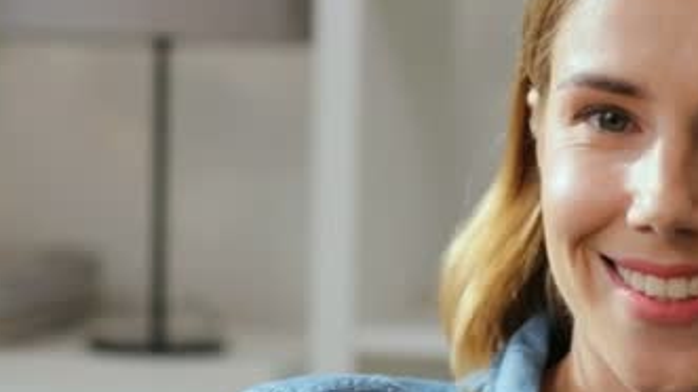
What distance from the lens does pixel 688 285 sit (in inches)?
45.4

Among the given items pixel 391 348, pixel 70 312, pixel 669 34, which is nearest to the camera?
pixel 669 34

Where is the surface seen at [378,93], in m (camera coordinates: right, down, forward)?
(0.04, -0.12, 2.51)

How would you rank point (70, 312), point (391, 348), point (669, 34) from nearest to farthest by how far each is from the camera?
point (669, 34)
point (391, 348)
point (70, 312)

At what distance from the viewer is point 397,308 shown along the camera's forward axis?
264 cm

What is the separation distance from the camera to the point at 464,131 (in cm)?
284

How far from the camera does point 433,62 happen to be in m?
2.77

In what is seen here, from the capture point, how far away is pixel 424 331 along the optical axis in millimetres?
2445

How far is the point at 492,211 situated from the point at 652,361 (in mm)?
205

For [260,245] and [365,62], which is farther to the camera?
[260,245]

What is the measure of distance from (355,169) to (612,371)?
1.20 m

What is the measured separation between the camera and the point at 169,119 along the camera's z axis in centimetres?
292

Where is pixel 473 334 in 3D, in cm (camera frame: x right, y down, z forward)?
(8, 9, 137)

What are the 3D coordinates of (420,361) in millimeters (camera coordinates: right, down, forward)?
(91, 211, 2632)

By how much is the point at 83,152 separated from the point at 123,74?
13 centimetres

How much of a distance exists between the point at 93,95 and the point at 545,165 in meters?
1.81

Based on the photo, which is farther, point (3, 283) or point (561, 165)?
point (3, 283)

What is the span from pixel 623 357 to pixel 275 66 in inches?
69.4

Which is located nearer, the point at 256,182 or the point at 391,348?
the point at 391,348

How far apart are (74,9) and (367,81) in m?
0.39

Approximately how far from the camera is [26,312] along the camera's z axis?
2730 millimetres

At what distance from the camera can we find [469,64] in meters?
2.84

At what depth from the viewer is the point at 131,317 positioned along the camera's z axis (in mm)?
2867
